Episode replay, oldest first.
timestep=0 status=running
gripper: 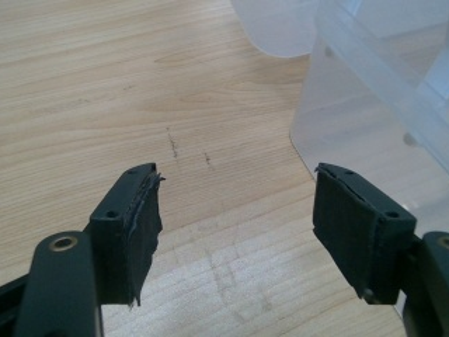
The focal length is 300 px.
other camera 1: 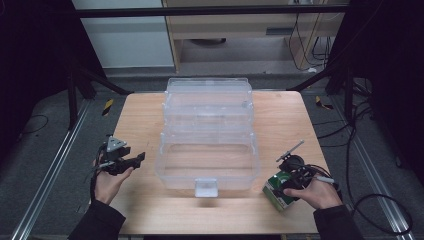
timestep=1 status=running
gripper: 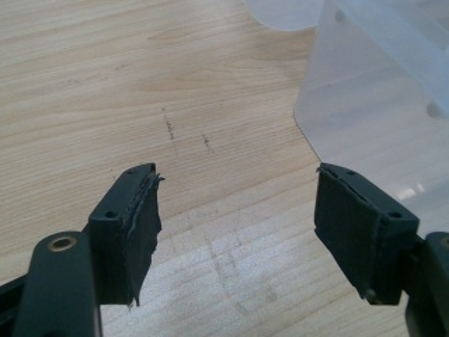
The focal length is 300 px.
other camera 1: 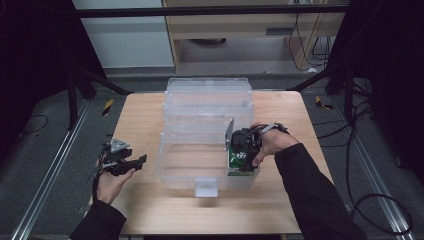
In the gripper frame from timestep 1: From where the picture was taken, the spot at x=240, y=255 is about 165 mm away.
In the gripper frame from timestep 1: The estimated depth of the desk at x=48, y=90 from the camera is 221 mm.
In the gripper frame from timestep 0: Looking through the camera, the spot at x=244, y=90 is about 255 mm away.
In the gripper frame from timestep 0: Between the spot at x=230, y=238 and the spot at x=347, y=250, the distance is 106 mm.
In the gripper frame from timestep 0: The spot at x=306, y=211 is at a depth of 198 mm.
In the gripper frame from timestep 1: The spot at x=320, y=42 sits 163 mm from the camera.
